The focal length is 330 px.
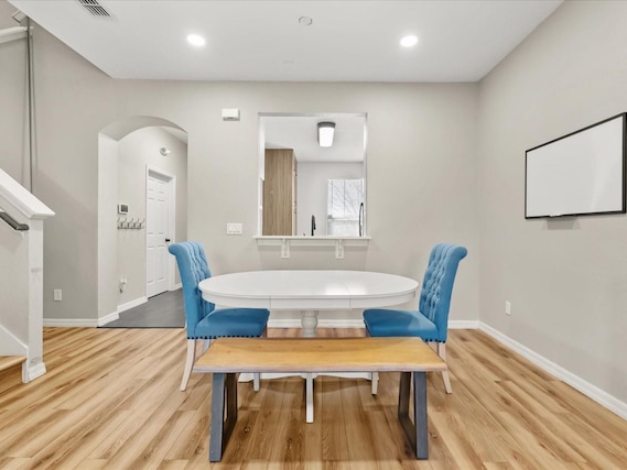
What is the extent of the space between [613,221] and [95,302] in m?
4.39

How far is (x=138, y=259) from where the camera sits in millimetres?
4652

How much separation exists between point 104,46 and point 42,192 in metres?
1.65

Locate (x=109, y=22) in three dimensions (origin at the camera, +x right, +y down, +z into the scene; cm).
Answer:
(-157, -164, 257)

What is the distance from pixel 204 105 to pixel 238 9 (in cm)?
127

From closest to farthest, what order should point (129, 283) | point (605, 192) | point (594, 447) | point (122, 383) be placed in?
point (594, 447) < point (605, 192) < point (122, 383) < point (129, 283)

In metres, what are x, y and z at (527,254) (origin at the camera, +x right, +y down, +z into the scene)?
(1.74, 0.16, 2.65)

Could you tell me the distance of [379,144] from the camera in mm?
3476

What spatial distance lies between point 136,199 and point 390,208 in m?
3.47

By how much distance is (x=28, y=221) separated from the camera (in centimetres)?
223

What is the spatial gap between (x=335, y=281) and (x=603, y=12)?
2295mm

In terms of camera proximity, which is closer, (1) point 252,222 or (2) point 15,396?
(2) point 15,396

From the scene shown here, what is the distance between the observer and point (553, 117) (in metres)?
2.35

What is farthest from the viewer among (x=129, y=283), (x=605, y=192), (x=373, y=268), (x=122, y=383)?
(x=129, y=283)

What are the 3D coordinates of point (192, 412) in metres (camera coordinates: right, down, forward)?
(-0.68, 1.00, 1.87)

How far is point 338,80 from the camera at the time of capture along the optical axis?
3463 mm

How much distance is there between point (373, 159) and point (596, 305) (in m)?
2.23

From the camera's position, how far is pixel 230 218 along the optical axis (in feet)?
11.4

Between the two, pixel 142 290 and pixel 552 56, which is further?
pixel 142 290

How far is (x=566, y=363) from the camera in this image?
7.21 feet

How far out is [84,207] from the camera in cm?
348

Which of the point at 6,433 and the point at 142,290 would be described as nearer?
the point at 6,433

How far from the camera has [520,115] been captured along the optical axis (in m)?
2.74
